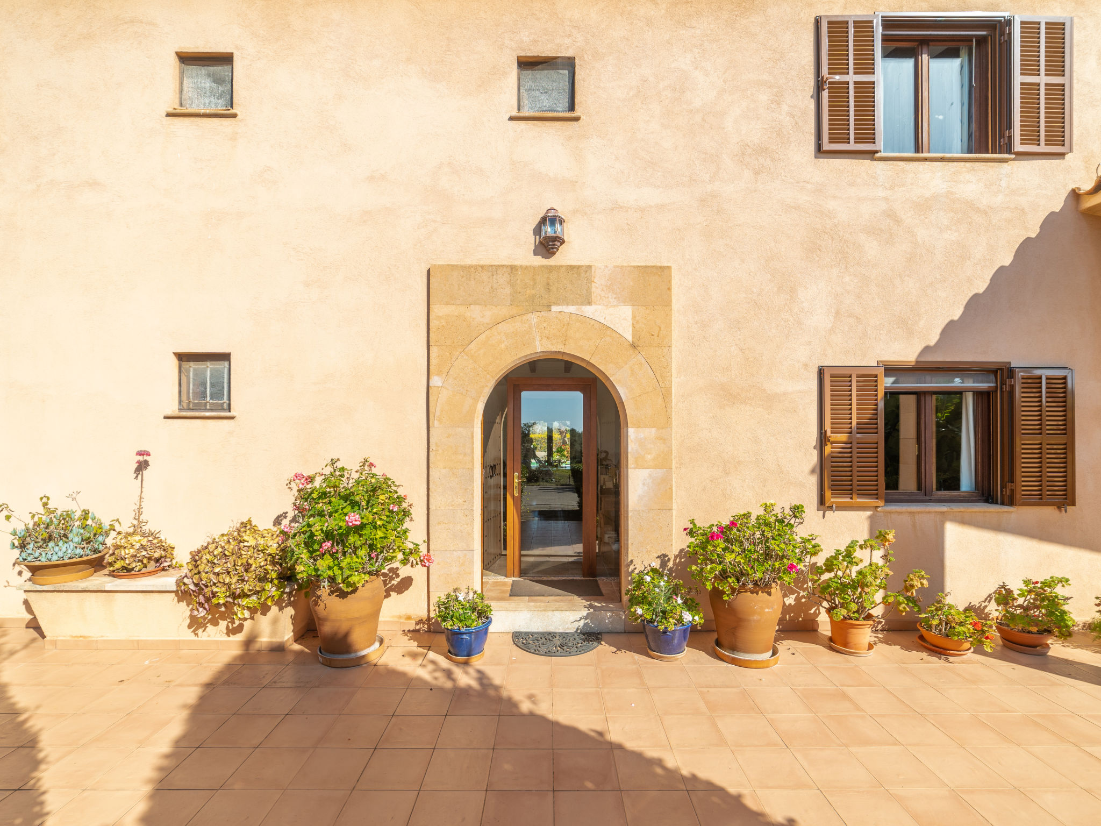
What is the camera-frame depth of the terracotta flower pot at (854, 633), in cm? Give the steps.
Edges: (829, 621), (874, 621)
Actual size parallel to the image plane ≈ 38.2 cm
Size in the image = 874 - 829 = 45 px
Focal length ≈ 500 px
Depth = focal length × actual size / size in the image = 500 × 38.2 / 45 = 424.4 cm
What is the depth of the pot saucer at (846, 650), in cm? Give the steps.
Edges: (827, 643), (874, 649)
Actual size parallel to the image plane ≈ 40.8 cm
Size in the image = √((874 - 827)² + (649 - 643)²) = 47 px
Depth = focal length × actual size / size in the image = 500 × 40.8 / 47 = 434.0 cm
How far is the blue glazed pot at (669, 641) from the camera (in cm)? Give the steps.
Edges: (641, 624), (691, 624)
Actual size parallel to the image plane ≈ 41.2 cm
Size in the image = 691 - 641 = 50 px
Depth = focal length × actual size / size in the image = 500 × 41.2 / 50 = 412.0 cm
